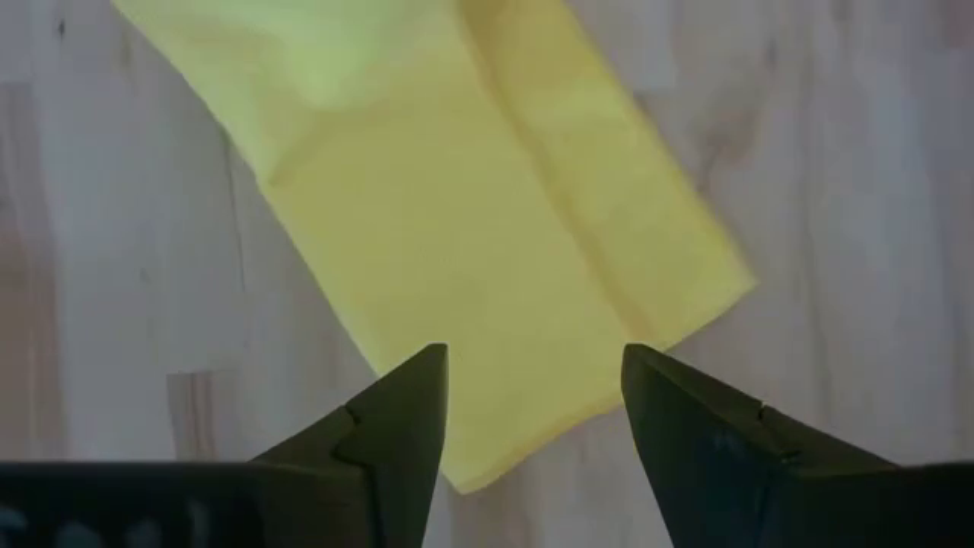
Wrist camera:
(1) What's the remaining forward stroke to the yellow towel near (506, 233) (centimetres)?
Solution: 12.6
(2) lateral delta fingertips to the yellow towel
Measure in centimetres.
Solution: left by 0.3
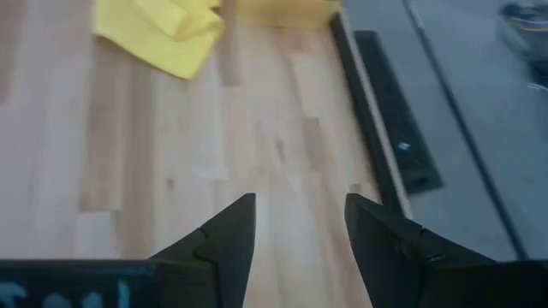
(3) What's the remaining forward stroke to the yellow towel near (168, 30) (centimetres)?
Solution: 37.9
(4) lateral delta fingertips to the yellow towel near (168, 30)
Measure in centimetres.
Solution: left by 17.9
